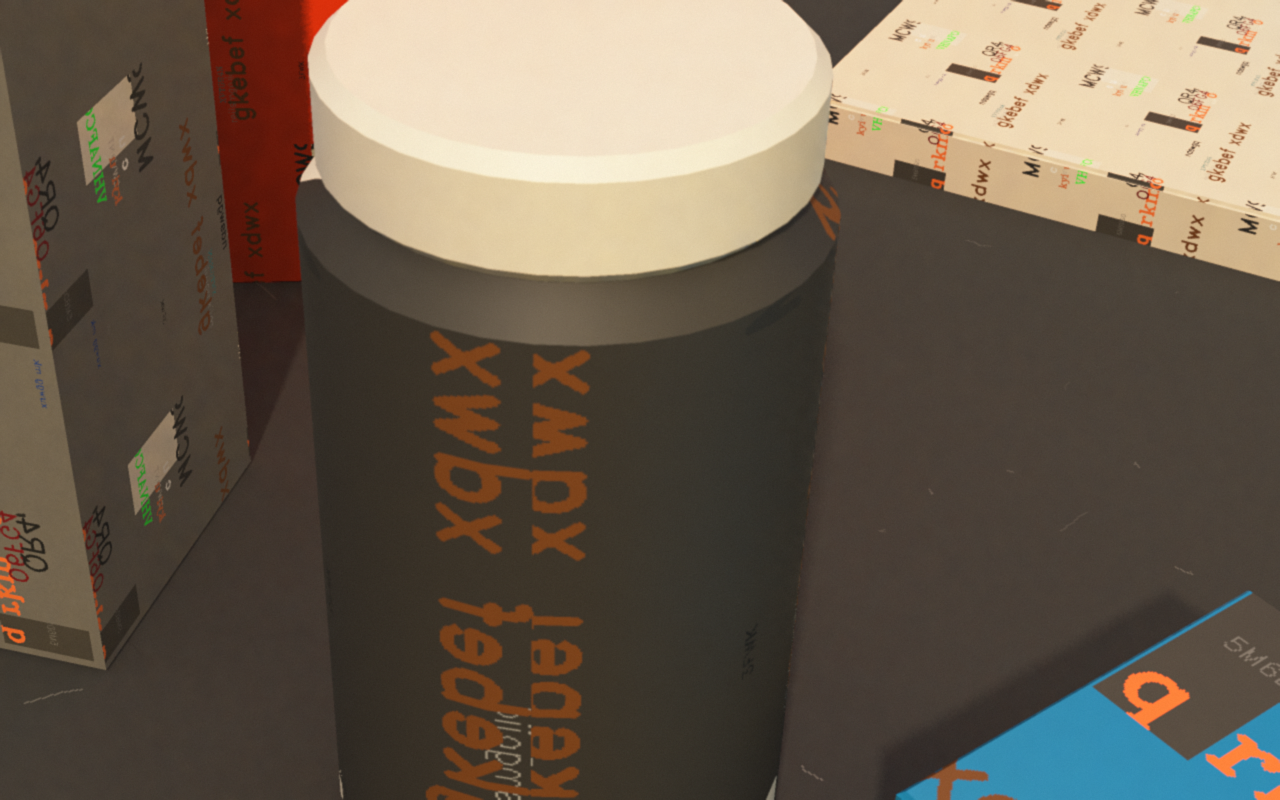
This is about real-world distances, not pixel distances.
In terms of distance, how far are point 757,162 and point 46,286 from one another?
0.412 ft

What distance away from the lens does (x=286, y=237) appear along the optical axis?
1.362 ft

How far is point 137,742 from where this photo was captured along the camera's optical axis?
1.013 feet

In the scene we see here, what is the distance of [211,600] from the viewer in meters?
0.337

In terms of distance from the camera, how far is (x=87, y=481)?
0.991 ft

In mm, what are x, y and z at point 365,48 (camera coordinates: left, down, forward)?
(30, -39, 213)

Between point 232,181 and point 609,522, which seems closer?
point 609,522

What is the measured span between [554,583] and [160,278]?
0.407 feet

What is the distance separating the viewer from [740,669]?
24.2 cm

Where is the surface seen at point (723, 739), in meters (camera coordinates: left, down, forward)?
(-0.011, 0.044, 0.247)

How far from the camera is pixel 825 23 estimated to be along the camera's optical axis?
0.545m

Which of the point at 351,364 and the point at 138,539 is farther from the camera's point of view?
the point at 138,539

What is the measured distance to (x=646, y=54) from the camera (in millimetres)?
214

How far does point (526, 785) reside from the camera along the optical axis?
241mm

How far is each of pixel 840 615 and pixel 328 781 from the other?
0.311 ft

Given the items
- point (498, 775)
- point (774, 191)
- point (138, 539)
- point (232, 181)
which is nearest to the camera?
point (774, 191)

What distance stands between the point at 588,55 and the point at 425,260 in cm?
3.0

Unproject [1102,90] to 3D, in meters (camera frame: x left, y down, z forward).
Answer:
(-0.116, -0.078, 0.481)

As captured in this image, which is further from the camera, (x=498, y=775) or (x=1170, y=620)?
(x=1170, y=620)

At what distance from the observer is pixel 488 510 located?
216 mm

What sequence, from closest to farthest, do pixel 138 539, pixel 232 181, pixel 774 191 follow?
pixel 774 191 → pixel 138 539 → pixel 232 181

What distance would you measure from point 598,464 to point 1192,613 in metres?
0.171
